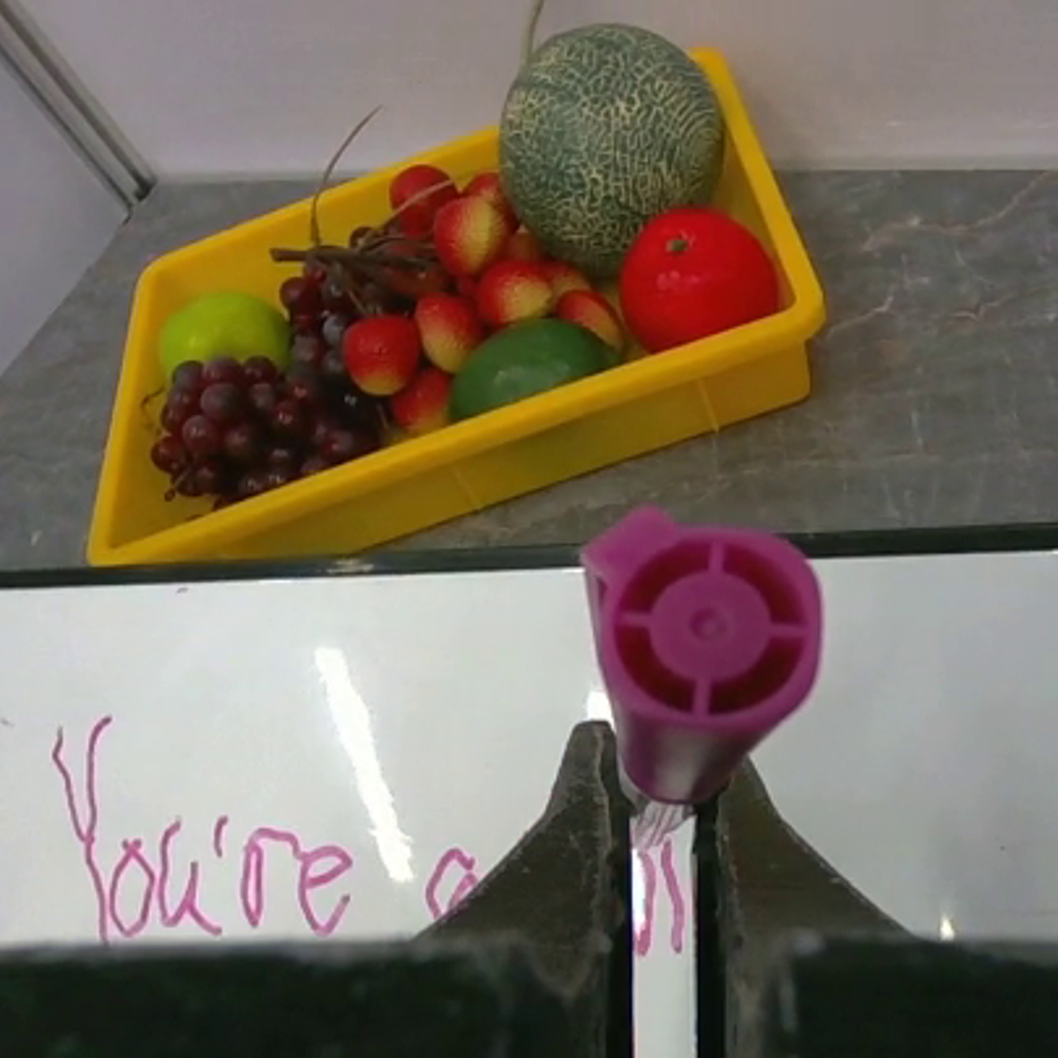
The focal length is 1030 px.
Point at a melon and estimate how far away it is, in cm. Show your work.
Position in the image: (615, 129)
Edges: (514, 208), (698, 65)
Span in pixels = √((698 - 514)² + (208 - 65)²) = 233 px
True span ≈ 11.6 cm
Depth = focal length × true span / span in pixels = 1030 × 11.6 / 233 = 51.3 cm
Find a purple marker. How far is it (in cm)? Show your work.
Position in the image: (706, 612)
Edges: (598, 666), (818, 633)
Span in pixels = √((818 - 598)² + (666 - 633)²) = 222 px
True span ≈ 1.3 cm
Depth = focal length × true span / span in pixels = 1030 × 1.3 / 222 = 6.0 cm
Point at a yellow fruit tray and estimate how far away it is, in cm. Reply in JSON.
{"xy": [649, 403], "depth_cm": 47.2}
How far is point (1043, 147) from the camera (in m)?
0.552
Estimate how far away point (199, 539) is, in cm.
47.7
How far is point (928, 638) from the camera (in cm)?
21.2
